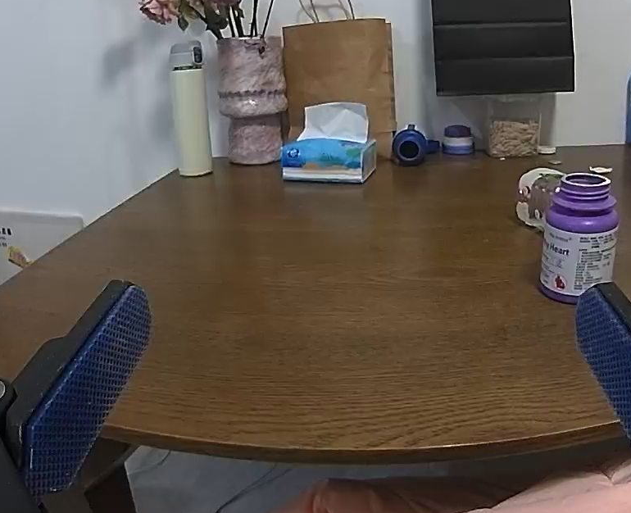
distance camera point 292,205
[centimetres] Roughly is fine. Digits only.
69
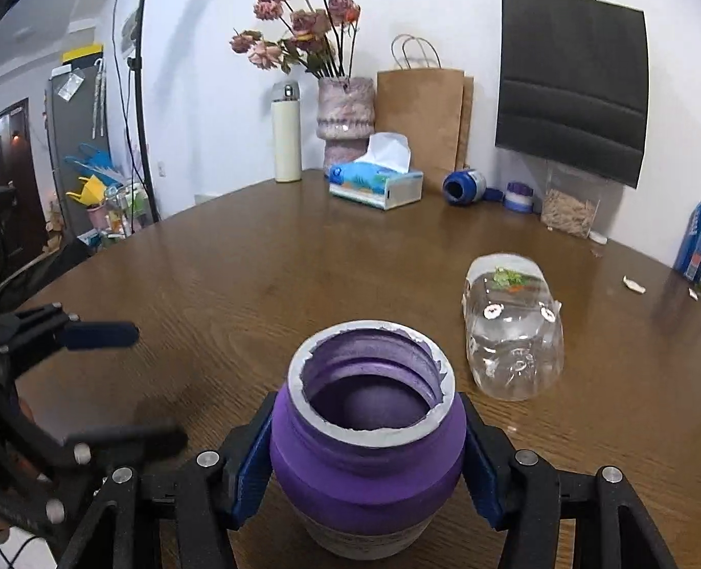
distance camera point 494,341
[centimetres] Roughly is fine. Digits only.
17
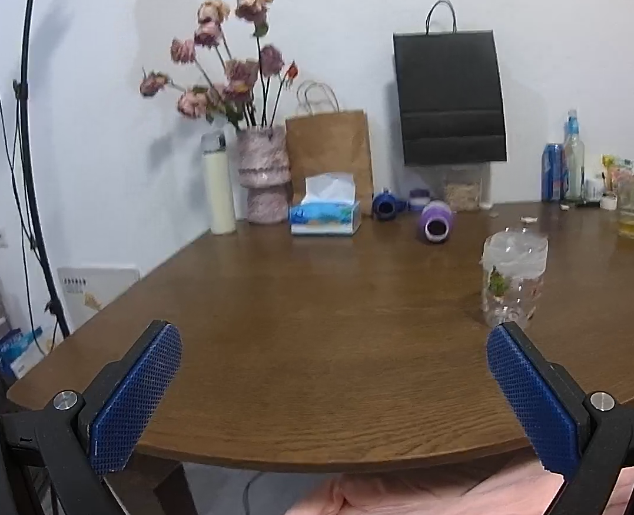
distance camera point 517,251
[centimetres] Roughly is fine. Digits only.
31
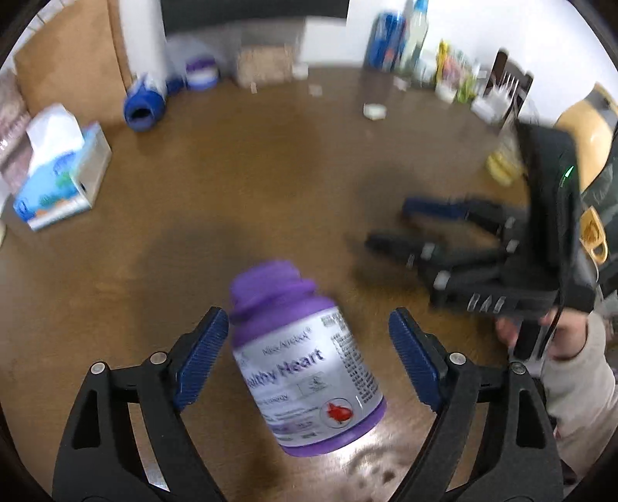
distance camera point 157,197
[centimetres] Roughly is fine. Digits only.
20
